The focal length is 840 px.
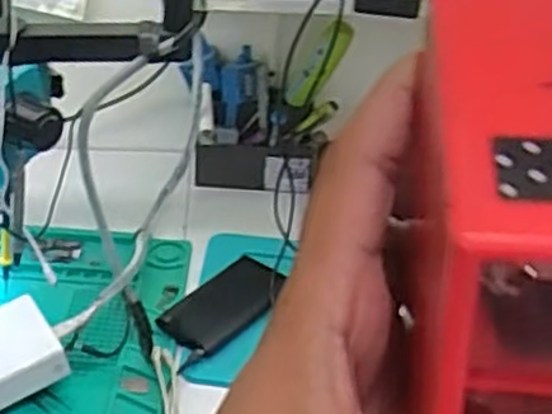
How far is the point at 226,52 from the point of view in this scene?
38.52 inches

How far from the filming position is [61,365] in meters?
0.70

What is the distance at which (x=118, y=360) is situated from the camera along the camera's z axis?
2.492ft

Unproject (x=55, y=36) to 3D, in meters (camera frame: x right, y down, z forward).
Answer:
(-0.203, -0.158, 0.759)

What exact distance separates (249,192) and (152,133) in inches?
6.04

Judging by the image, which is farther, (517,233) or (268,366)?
(268,366)

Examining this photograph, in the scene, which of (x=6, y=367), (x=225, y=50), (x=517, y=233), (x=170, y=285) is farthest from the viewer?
(x=225, y=50)

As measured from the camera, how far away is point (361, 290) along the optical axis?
0.20 meters

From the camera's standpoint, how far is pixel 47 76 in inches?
32.19

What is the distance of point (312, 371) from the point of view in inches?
7.64

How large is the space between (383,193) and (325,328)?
0.04 metres

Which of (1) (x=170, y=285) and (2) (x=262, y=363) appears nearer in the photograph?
(2) (x=262, y=363)

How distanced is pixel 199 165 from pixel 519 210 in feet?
2.90

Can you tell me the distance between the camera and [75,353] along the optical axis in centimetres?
75.5

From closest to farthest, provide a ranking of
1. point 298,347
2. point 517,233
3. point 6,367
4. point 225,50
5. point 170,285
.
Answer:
point 517,233, point 298,347, point 6,367, point 170,285, point 225,50

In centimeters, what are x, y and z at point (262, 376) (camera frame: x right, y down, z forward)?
(-0.3, 4.0, 20.0)

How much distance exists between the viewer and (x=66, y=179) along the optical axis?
1.01 meters

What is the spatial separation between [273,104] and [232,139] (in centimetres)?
7.4

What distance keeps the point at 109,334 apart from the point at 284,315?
636 mm

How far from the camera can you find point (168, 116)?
1041 mm

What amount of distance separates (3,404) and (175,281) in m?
0.25

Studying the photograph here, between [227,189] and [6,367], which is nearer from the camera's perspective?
[6,367]

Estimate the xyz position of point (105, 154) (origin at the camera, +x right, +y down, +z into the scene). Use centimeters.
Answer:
(-22.0, -6.8, 107.3)
